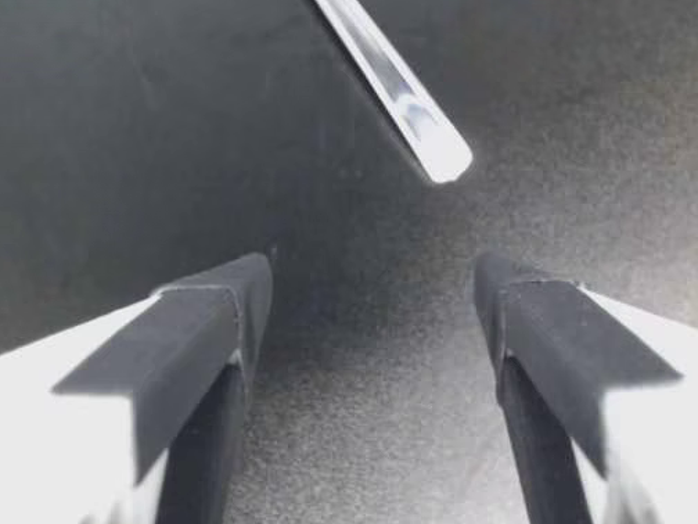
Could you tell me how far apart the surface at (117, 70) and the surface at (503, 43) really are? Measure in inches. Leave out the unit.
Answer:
5.2
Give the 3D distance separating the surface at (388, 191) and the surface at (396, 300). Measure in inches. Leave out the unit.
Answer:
1.4
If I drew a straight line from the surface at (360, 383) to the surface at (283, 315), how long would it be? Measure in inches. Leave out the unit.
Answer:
1.3
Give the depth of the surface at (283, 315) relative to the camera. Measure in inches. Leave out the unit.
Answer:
11.5
